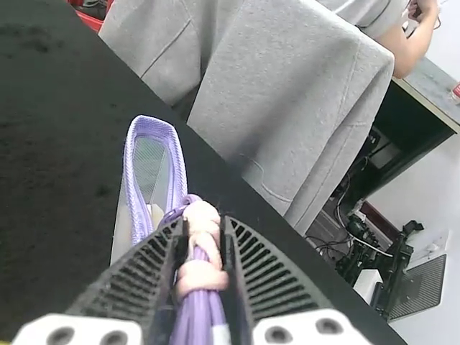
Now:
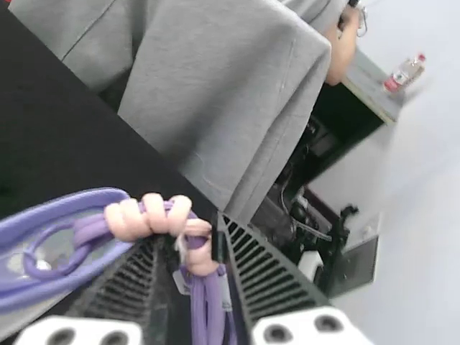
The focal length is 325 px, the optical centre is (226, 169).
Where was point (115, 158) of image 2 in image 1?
[186, 166]
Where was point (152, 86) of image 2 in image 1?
[218, 101]
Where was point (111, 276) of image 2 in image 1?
on the gripper
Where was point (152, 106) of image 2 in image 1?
[217, 118]
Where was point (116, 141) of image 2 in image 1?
[187, 150]
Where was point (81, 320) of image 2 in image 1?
on the gripper
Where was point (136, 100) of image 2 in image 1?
[203, 114]
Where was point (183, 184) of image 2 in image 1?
[245, 191]
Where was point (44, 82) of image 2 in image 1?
[128, 99]
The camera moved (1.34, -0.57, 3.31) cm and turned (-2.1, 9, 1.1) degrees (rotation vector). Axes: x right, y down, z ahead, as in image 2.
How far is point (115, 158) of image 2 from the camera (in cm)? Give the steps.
In image 1: (186, 166)
Lens distortion: small
With the camera's turn undone = (186, 166) rotated by (2.1, -9, -1.1) degrees = (132, 155)
Disparity in x = 132 - 115 = 17 px
Pixels from centre = 132 - 226 = -94 px
Depth = (focal length * move right - pixels from centre * move ahead) / disparity = (325 * 1.34 - (-94) * 3.31) / 17 = (435.5 - (-311.14)) / 17 = 746.64 / 17 = 43.9 cm
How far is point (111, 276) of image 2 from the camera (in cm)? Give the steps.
In image 1: it moves with the camera, so can't triangulate
Depth ≈ 9.3 cm
